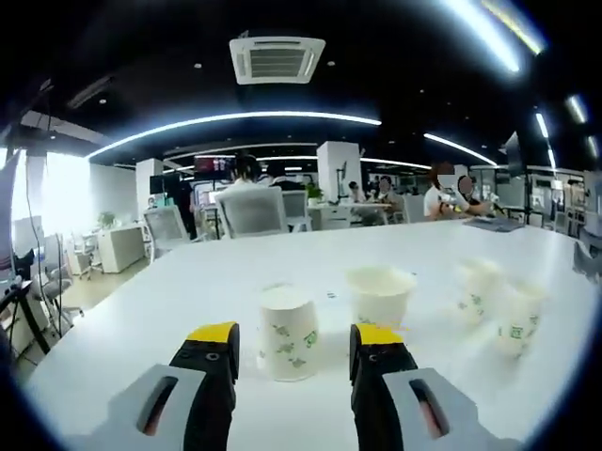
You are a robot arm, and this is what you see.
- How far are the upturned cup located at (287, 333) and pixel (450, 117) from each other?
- 4.552 m.
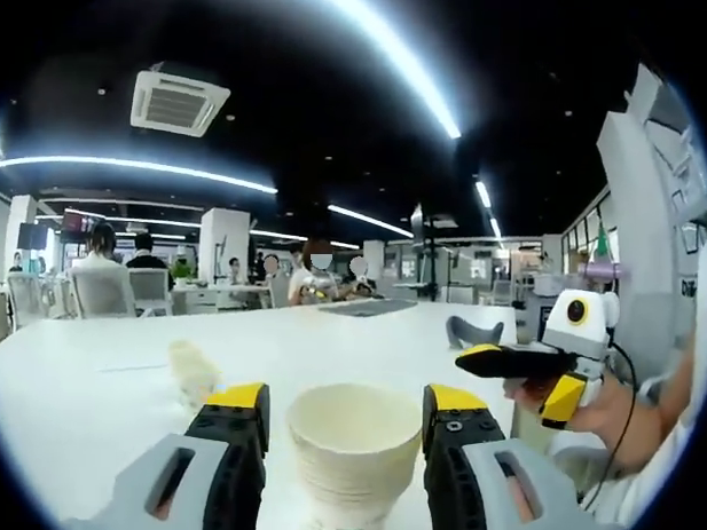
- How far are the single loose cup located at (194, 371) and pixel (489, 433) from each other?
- 0.289 m.
